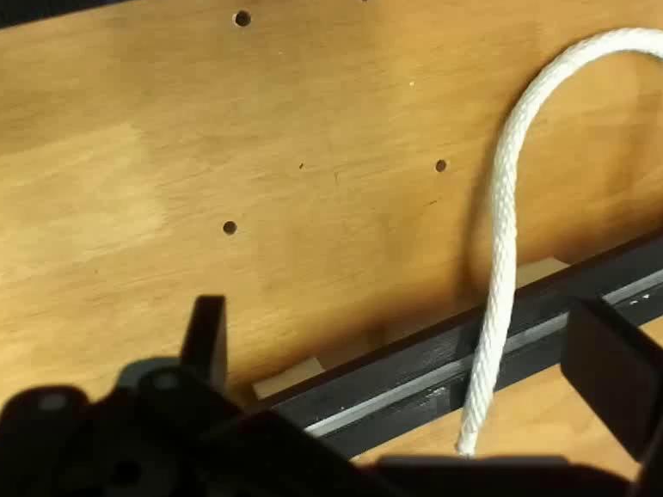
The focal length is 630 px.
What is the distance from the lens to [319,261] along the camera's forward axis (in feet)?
1.501

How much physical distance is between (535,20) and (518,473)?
425 mm

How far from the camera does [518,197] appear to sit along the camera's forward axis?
499mm

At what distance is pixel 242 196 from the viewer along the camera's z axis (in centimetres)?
42.1

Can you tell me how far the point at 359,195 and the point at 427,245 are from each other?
72 mm

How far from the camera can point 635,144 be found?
52.2cm

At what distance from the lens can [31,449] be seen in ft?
0.300

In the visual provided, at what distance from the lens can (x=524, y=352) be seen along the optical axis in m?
0.477

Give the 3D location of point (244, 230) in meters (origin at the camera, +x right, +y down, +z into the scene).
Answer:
(-0.060, -0.013, 0.430)

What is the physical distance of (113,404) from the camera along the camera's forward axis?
11.3cm

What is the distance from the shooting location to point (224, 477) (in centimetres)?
9.0

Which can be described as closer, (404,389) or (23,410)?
(23,410)

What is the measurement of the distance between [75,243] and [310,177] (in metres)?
0.161

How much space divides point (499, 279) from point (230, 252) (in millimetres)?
188

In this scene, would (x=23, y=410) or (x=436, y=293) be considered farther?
(x=436, y=293)

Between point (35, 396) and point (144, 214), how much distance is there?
31.2 centimetres

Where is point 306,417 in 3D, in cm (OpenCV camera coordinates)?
(-1.7, 11.5, 42.7)

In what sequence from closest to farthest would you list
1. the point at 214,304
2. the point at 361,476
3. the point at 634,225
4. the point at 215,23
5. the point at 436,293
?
1. the point at 361,476
2. the point at 214,304
3. the point at 215,23
4. the point at 436,293
5. the point at 634,225

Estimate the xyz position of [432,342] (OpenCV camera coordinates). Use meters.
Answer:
(0.070, 0.065, 0.445)

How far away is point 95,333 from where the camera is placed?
1.361 ft

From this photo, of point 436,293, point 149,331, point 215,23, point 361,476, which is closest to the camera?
point 361,476

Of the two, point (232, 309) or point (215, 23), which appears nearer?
point (215, 23)

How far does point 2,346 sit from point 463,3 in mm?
382
